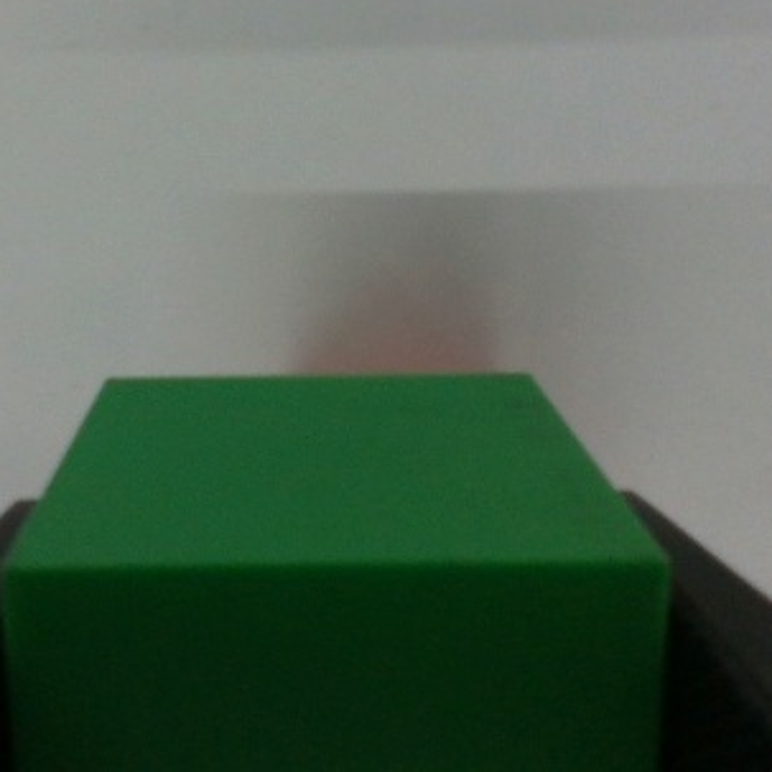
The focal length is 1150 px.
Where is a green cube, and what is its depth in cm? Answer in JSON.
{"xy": [340, 582], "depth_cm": 9.1}
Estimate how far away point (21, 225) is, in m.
0.251
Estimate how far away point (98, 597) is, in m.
0.094
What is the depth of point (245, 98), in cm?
25.2
